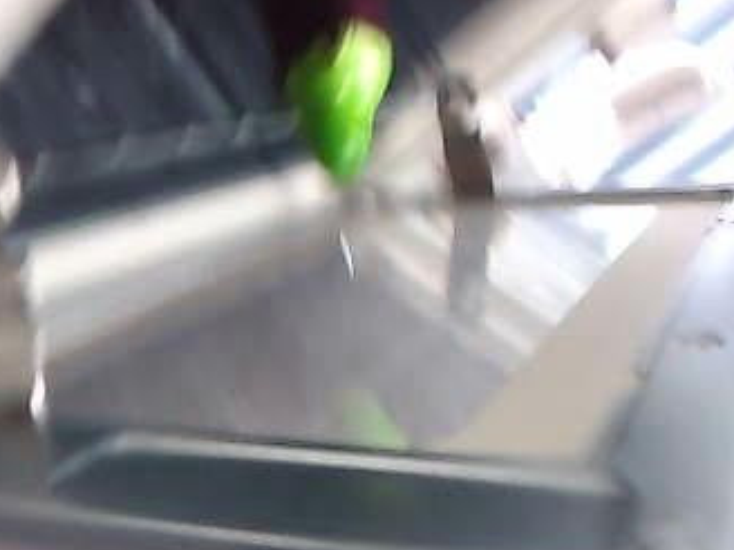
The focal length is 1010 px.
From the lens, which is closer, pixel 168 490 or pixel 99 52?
pixel 168 490

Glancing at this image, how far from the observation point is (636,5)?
0.38 m

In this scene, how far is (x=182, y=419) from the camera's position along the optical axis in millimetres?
314

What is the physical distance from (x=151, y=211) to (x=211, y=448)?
0.677ft

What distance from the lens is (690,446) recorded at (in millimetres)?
127

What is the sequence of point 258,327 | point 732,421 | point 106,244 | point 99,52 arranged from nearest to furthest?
1. point 732,421
2. point 106,244
3. point 99,52
4. point 258,327

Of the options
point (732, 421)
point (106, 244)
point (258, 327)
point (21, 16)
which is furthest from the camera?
point (258, 327)

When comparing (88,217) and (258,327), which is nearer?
(88,217)

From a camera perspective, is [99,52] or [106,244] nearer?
[106,244]

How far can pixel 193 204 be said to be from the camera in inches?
13.50

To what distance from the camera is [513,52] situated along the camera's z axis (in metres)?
0.36

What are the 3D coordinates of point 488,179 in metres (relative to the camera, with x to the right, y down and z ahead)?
(0.048, -0.038, 0.415)

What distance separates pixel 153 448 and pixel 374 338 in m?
0.30

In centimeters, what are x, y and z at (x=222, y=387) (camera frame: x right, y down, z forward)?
(-4.9, 3.9, 34.3)

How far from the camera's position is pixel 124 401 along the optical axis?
11.80 inches

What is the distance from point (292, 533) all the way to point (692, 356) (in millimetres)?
77

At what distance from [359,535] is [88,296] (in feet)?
0.64

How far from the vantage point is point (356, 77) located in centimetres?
26.8

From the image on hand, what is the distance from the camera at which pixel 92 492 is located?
11.7 cm

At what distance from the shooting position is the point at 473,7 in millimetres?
358

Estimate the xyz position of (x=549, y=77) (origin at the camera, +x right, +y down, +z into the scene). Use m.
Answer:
(0.068, -0.074, 0.395)

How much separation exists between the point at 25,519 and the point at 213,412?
0.709 ft

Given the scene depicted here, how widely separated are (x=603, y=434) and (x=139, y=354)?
0.710 ft
